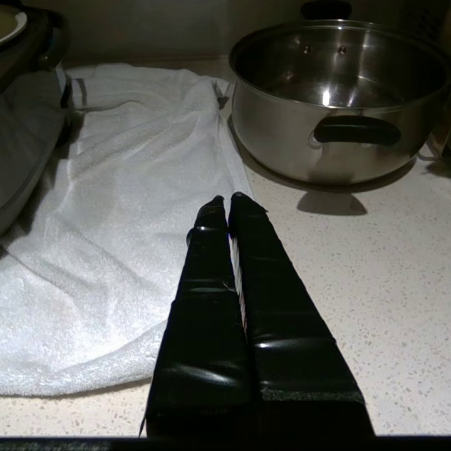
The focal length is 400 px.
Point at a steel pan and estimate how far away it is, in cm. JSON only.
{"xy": [339, 94], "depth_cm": 58.1}
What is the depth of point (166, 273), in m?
0.393
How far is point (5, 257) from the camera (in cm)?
40.9
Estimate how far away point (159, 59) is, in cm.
70.2
